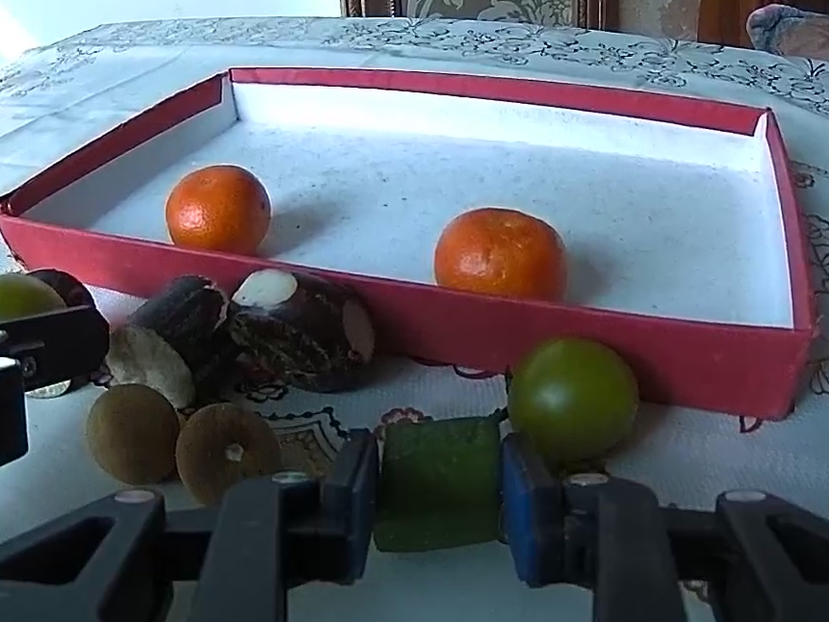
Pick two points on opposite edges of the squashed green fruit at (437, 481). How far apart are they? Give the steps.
True size ≈ 2.6 cm
Edge pixels: (436, 550), (439, 420)
Apparent size = √((439 - 436)² + (550 - 420)²) = 130 px
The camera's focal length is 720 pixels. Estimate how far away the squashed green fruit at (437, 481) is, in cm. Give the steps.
Distance = focal length · true size / apparent size = 720 · 2.6 / 130 = 14.4 cm
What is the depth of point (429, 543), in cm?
13.3
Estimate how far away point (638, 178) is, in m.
0.335
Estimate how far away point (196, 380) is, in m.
0.206
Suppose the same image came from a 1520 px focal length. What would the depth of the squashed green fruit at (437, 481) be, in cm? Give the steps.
Distance = focal length · true size / apparent size = 1520 · 2.6 / 130 = 30.4 cm
